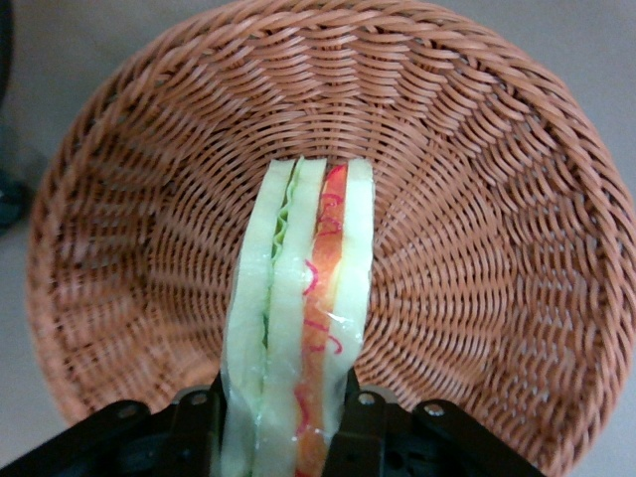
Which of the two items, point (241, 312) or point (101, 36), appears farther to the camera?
point (101, 36)

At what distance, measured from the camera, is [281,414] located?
4.85 inches

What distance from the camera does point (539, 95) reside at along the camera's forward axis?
16.0cm

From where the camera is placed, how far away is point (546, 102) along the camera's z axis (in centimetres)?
16.1

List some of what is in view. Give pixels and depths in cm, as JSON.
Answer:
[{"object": "basket", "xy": [478, 249], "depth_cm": 21.4}, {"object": "sandwich", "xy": [302, 319], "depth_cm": 12.8}]

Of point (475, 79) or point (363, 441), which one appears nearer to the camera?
point (363, 441)

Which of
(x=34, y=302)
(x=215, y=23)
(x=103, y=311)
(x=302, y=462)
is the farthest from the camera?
(x=103, y=311)

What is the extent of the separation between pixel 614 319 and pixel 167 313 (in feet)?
0.765

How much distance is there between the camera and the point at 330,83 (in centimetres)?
19.6

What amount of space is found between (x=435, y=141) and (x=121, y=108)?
0.506 ft

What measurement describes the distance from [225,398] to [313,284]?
1.86 inches

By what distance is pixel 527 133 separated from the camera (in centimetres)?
17.5

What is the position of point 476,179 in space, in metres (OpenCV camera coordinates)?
(0.084, -0.035, 0.208)

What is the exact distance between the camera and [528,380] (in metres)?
0.211

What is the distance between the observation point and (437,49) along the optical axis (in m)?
0.165

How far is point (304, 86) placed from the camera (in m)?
0.195

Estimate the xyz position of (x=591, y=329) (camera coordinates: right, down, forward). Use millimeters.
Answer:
(131, 41, 185)

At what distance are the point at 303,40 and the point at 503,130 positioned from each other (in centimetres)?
10.2
